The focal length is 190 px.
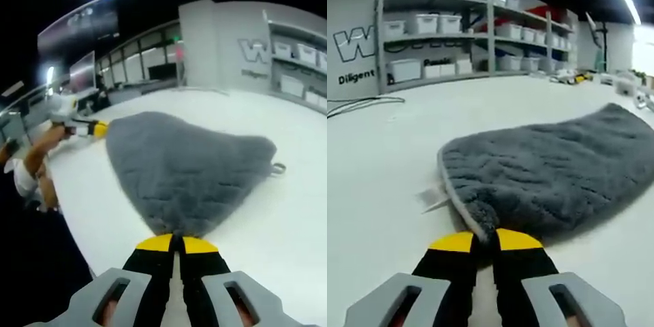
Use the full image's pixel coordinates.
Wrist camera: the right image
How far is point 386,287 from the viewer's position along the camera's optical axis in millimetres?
52

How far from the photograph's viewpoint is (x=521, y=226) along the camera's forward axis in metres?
0.13

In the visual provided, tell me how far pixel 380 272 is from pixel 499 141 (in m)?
0.17

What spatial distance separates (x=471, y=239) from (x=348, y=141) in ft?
1.16

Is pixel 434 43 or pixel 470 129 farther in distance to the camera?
pixel 434 43

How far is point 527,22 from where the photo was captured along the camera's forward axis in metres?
2.94

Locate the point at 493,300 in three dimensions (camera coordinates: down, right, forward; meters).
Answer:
(0.082, 0.003, 0.088)

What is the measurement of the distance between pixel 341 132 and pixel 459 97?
0.40 meters

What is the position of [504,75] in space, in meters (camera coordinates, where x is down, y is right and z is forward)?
(-1.636, 0.272, 3.174)

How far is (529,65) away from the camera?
311.0 centimetres

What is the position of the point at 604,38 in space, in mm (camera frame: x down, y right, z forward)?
(-1406, 1351, 1459)

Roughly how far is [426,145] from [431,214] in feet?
0.48

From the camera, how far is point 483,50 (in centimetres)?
285.8

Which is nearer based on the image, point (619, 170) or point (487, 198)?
point (487, 198)

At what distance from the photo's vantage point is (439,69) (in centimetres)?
222.0

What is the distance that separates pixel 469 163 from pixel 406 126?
0.818 feet

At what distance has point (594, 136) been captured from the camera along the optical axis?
21.5cm

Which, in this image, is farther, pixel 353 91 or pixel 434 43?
pixel 434 43

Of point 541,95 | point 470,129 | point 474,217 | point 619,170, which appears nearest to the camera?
point 474,217

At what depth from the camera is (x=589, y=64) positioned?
14.877 feet

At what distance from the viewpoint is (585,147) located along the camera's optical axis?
0.658 feet

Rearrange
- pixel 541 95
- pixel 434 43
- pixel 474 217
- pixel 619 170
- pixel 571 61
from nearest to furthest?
pixel 474 217, pixel 619 170, pixel 541 95, pixel 434 43, pixel 571 61

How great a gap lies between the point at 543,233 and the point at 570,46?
4.86 m
